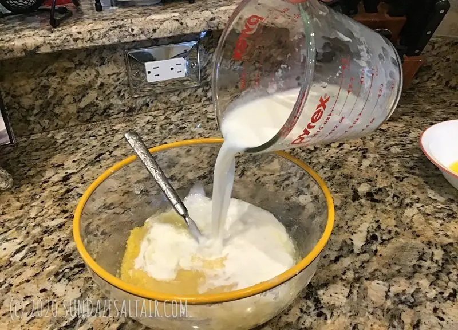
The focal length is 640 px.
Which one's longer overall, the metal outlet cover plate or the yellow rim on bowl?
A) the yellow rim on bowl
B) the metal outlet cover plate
A) the yellow rim on bowl
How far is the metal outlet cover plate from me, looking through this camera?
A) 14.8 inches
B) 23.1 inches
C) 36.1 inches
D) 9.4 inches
C) 36.1 inches
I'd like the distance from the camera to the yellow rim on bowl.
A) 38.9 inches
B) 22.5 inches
B) 22.5 inches
